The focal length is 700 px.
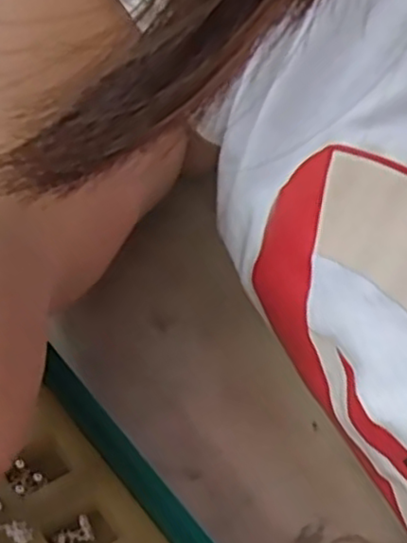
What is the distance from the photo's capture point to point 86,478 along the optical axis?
193 mm

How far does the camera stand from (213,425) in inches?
9.35

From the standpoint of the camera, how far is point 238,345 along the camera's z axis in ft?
0.830

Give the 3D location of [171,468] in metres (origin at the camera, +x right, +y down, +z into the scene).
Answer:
(-0.010, 0.065, 0.222)

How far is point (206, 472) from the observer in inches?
8.86

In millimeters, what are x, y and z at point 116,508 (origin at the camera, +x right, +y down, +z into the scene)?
(-24, 67, 188)

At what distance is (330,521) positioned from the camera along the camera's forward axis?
219 mm

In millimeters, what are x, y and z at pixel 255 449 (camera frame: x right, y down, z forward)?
(18, 61, 236)

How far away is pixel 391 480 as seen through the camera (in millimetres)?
204

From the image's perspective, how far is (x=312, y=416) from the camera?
0.247m

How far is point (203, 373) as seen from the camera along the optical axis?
0.244 meters

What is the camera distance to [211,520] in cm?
21.3

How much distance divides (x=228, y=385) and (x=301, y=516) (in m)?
0.052
